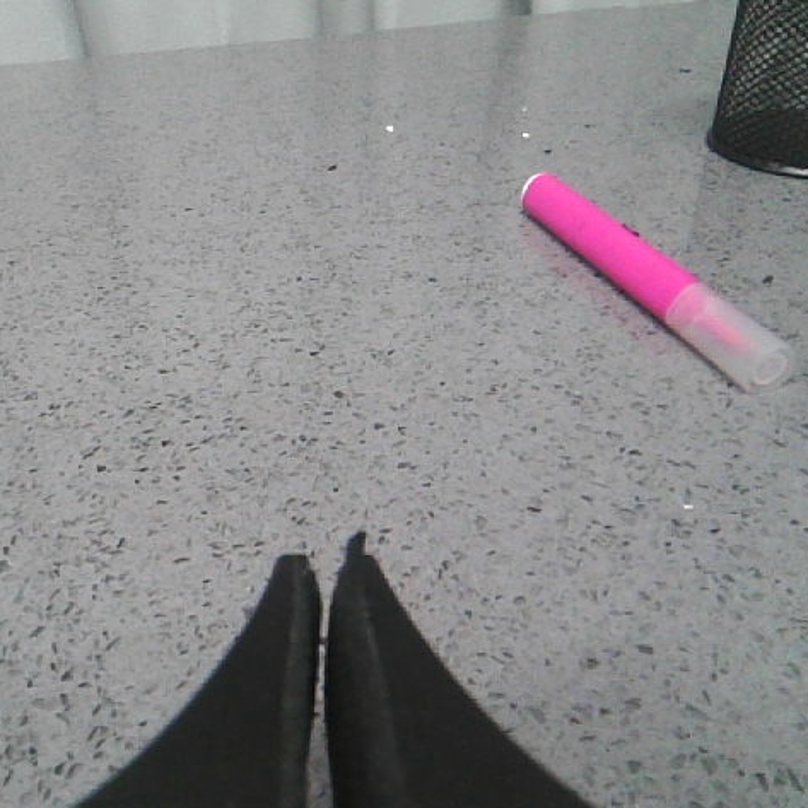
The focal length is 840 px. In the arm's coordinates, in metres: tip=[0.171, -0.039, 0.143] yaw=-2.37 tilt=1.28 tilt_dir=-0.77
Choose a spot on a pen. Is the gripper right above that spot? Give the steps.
Pen: at (653, 279)
Spot straight below the gripper: (340, 787)
Gap right in the picture: about 0.099 m
Gap up in the picture: about 0.152 m
Picture right, in the arm's axes = (cos(yaw), sin(yaw)) = (cos(-2.37), sin(-2.37)) = (-0.717, -0.697)
Picture up, in the arm's axes = (-sin(yaw), cos(yaw)) = (0.697, -0.717)
Move = gap right * picture right + gap up * picture up = 0.099 * (-0.717, -0.697) + 0.152 * (0.697, -0.717) = (0.035, -0.178) m
New position = tip + move = (0.171, -0.039) + (0.035, -0.178) = (0.206, -0.217) m
Length of the move = sqrt(0.035^2 + (-0.178)^2) = 0.181 m
Lined up (within 0.02 m)? 0.181 >= 0.02, so no
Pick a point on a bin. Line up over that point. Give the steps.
Bin: at (802, 87)
Spot straight below the gripper: (340, 787)
Gap right in the picture: about 0.191 m
Gap up in the picture: about 0.270 m
Picture right, in the arm's axes = (cos(yaw), sin(yaw)) = (cos(-2.37), sin(-2.37)) = (-0.717, -0.697)
Picture up, in the arm's axes = (-sin(yaw), cos(yaw)) = (0.697, -0.717)
Move = gap right * picture right + gap up * picture up = 0.191 * (-0.717, -0.697) + 0.270 * (0.697, -0.717) = (0.051, -0.327) m
New position = tip + move = (0.171, -0.039) + (0.051, -0.327) = (0.222, -0.366) m
Length of the move = sqrt(0.051^2 + (-0.327)^2) = 0.331 m
Lined up before the move (within 0.02 m)? 0.331 >= 0.02, so no
